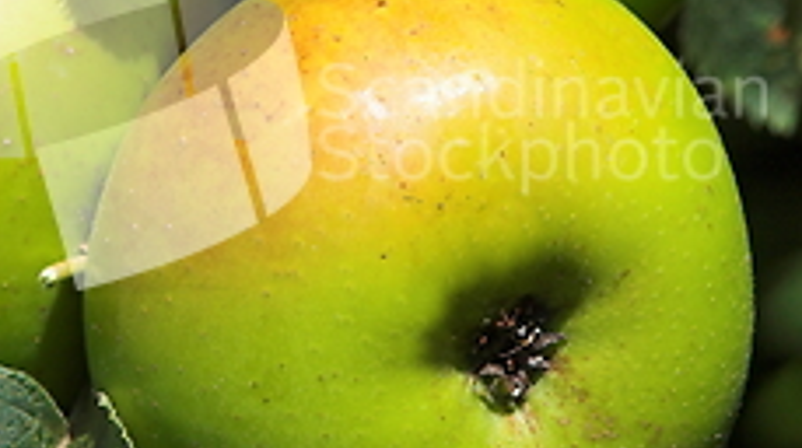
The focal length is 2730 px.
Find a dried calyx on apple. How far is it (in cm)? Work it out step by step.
Pixel: (513, 351)
Edge pixels: (488, 400), (537, 299)
Size in pixels = sqrt((537 - 488)**2 + (400 - 299)**2) = 112 px
True size ~ 1.2 cm
Depth = focal length * true size / size in pixels = 2730 * 1.2 / 112 = 29.2 cm
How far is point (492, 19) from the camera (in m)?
0.280
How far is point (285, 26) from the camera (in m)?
0.283
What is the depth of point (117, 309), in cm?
28.3
